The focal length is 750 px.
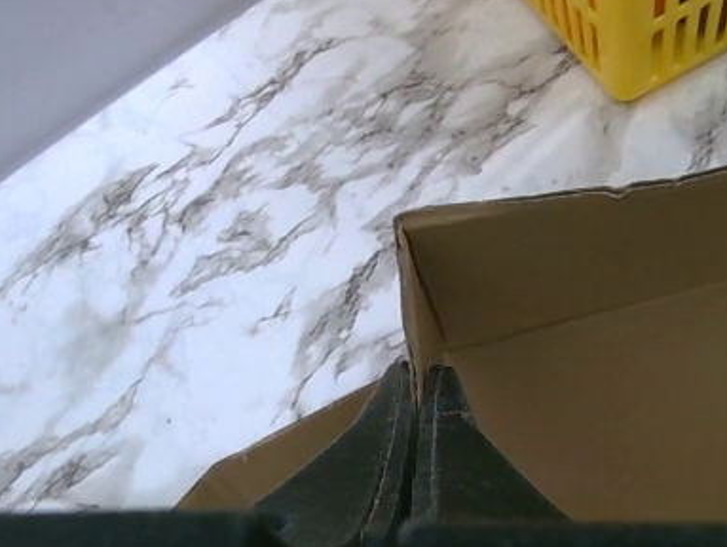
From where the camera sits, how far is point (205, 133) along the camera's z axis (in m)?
0.499

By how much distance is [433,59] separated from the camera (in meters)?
0.477

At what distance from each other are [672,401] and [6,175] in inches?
18.74

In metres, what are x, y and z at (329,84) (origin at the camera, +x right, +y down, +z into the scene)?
(-0.021, -0.122, 0.491)

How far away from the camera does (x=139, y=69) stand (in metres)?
0.542

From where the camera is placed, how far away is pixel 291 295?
1.382 feet

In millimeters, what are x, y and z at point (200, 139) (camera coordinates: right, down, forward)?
(-104, -86, 498)

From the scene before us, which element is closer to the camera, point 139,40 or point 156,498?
point 156,498

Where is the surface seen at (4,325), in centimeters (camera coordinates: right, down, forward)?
(-21.1, 3.1, 46.8)

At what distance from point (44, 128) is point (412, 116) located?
25.5cm

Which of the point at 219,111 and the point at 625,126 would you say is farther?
the point at 219,111

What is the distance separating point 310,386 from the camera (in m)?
0.392

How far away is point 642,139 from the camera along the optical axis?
0.406 meters

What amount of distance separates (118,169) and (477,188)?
9.38 inches

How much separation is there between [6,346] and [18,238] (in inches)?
3.03

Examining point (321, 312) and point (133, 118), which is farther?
point (133, 118)

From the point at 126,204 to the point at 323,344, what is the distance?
6.87 inches

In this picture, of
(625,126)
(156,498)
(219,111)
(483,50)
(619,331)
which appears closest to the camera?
(619,331)

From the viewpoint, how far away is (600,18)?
14.22 inches

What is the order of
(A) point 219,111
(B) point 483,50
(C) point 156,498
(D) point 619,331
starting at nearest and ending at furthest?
(D) point 619,331 < (C) point 156,498 < (B) point 483,50 < (A) point 219,111

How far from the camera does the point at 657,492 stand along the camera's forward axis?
0.761 ft

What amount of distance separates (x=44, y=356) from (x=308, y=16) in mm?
279

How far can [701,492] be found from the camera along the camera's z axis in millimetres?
233
